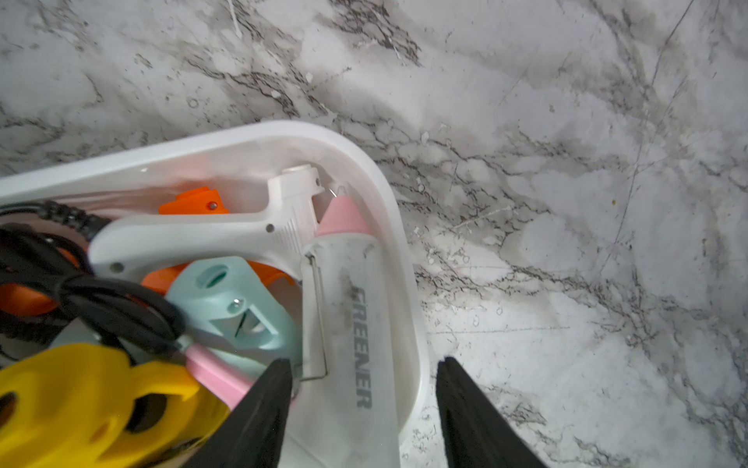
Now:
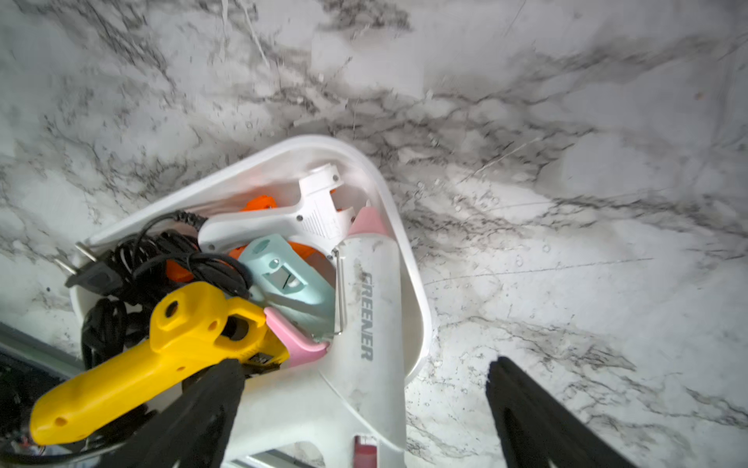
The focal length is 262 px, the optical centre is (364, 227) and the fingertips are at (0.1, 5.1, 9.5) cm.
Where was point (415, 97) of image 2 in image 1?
[410, 135]
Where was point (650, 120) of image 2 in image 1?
[584, 213]
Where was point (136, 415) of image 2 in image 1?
out of view
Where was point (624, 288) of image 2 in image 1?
[549, 351]
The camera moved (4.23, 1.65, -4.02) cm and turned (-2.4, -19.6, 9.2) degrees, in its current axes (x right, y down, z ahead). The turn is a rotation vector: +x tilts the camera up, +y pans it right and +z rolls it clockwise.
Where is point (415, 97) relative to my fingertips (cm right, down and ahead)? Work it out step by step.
Match in image 1: (410, 135)
Lens distortion: small
With the camera's turn undone = (410, 135) rotated by (2.4, 19.6, -9.2) degrees = (494, 95)
Parallax in x = 494 − 415 = 79 px
Pixels from centre = 494 − 364 = 130 px
Depth = (focal length × move right − pixels from centre × move ahead) / parallax = (262 × 4.23 − 130 × (-4.02)) / 79 = (1108.26 − (-522.6)) / 79 = 1630.86 / 79 = 20.6 cm
Right of the camera ≈ 4.0 cm
Down from the camera ≈ -9.5 cm
From the fingertips = (right, down, depth) − fingertips = (4.0, -9.5, 20.6) − (0.1, 5.1, 9.5) = (3.9, -14.6, 11.1) cm
Is that point where the fingertips would close? no
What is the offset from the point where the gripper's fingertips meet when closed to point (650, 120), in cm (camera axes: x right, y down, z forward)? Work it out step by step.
Match in image 1: (584, 213)
Lens distortion: small
With the camera's turn undone = (584, 213) rotated by (2.4, 19.6, -9.2) degrees = (803, 129)
Parallax in x = 803 − 650 = 153 px
Pixels from centre = 803 − 364 = 439 px
Depth = (focal length × move right − pixels from centre × move ahead) / parallax = (262 × 4.23 − 439 × (-4.02)) / 153 = (1108.26 − (-1764.78)) / 153 = 2873.04 / 153 = 18.8 cm
Right of the camera ≈ 20.6 cm
Down from the camera ≈ -7.1 cm
From the fingertips = (right, down, depth) − fingertips = (20.6, -7.1, 18.8) − (0.1, 5.1, 9.5) = (20.5, -12.2, 9.3) cm
Is that point where the fingertips would close? no
